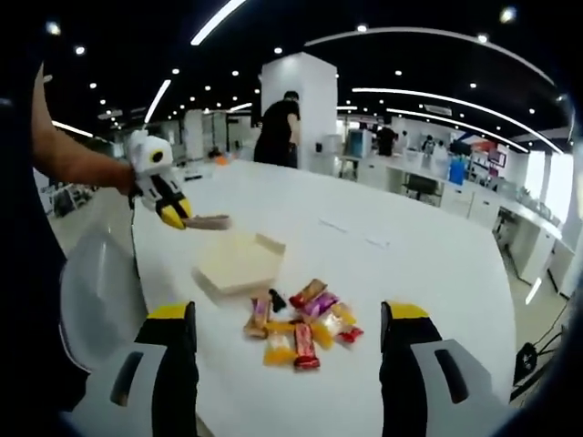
In this image, the depth of the point at <148, 142> is roughly 9.7 in.
The point at <373, 166> lies at a distance from the point at <271, 370> of about 99.1 in.
Seen from the camera, the point at <357, 115> lies at a depth of 221.4 in.
The depth of the point at <373, 166> is 89.3 in.
The point at <393, 217> has a depth from the camera of 27.9 in.
When the point at <302, 126> and the point at <271, 370> are compared by distance to the camera, the closer is the point at <271, 370>.
Between the point at <148, 142> and the point at <302, 126>, the distance is 118.6 in.
The depth of the point at <422, 228> is 24.2 in.
